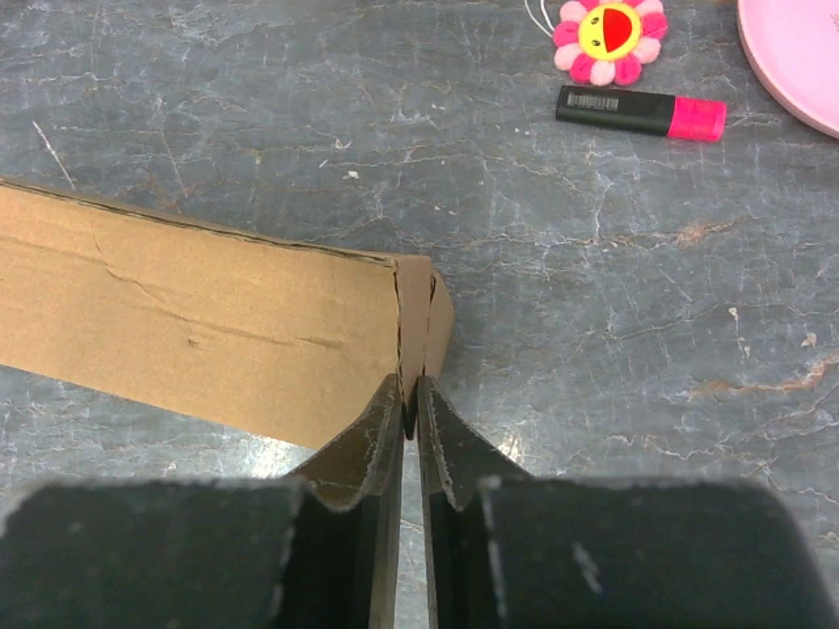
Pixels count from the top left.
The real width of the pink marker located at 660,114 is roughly 25 mm.
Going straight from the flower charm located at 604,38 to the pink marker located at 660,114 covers 63 mm.
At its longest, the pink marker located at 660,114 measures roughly 104 mm.
